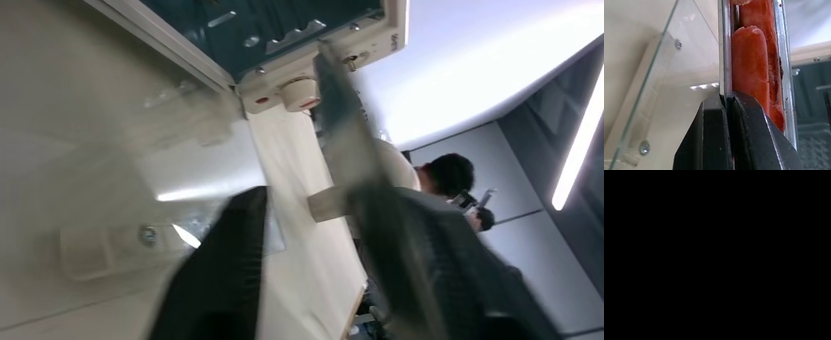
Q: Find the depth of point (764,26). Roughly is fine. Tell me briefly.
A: 0.12m.
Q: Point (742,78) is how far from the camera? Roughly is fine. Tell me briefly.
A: Estimated at 0.10m.
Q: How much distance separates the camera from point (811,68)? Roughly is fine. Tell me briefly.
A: 0.33m, roughly.
